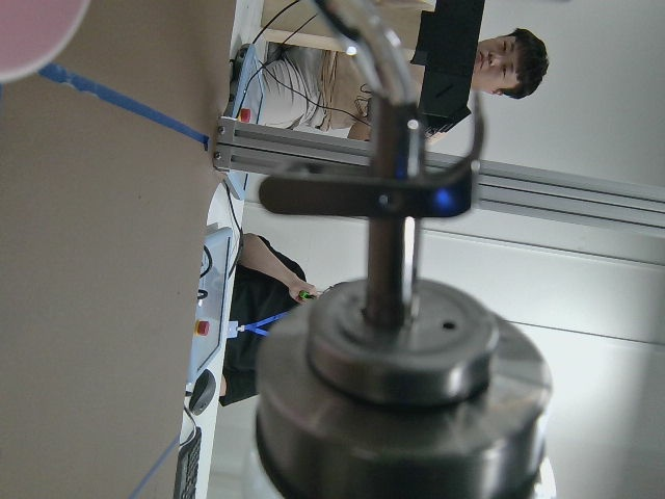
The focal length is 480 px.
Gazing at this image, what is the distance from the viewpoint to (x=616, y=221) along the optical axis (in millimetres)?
604

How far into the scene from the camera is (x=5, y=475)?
0.977 feet

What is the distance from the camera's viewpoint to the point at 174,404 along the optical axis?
0.63 metres

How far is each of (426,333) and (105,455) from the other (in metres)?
0.41

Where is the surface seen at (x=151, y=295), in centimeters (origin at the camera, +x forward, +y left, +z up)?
(49.3, 18.7, -4.9)

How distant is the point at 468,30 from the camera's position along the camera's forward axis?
3.948ft

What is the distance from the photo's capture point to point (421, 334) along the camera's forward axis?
143mm

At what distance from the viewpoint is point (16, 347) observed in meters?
0.29

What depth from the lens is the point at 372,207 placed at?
14.1 cm

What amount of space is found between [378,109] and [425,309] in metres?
0.07

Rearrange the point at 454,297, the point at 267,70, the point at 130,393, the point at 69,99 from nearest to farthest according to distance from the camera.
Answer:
1. the point at 454,297
2. the point at 69,99
3. the point at 130,393
4. the point at 267,70

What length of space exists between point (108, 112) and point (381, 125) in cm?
28.6

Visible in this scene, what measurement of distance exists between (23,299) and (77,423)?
140mm

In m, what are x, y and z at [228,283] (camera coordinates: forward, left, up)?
(1.245, 0.274, -0.092)

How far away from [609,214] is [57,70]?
0.60 m

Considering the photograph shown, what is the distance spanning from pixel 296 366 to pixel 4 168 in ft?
0.70

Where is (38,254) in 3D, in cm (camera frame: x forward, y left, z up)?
(29.8, 18.3, -0.4)

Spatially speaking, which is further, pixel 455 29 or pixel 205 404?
pixel 455 29

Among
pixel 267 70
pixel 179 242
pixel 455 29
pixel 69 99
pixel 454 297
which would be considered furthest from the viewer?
pixel 267 70

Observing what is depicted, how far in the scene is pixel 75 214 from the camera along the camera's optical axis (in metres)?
0.33

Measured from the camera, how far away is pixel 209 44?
1.793ft

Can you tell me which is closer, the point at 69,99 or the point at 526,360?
the point at 526,360

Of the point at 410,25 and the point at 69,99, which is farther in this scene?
the point at 410,25
